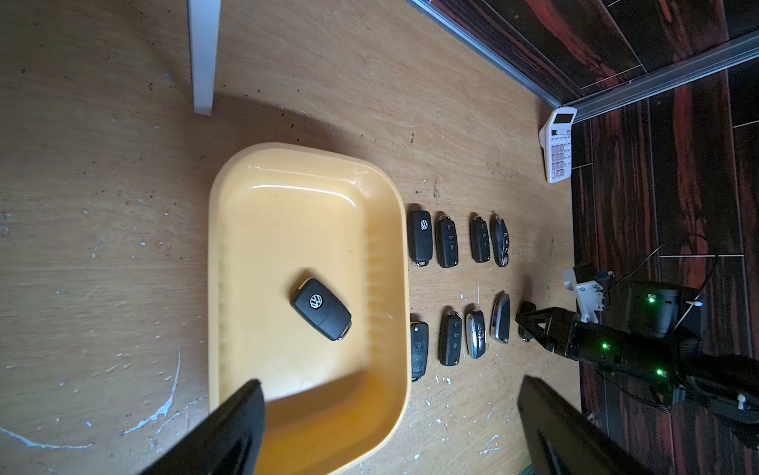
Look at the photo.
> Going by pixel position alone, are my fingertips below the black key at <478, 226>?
Yes.
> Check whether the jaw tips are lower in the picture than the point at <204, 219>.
Yes.
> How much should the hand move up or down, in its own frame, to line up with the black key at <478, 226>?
88 mm down.
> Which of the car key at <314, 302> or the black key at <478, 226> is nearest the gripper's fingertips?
The car key.
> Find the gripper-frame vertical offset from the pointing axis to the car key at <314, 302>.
78 mm down.
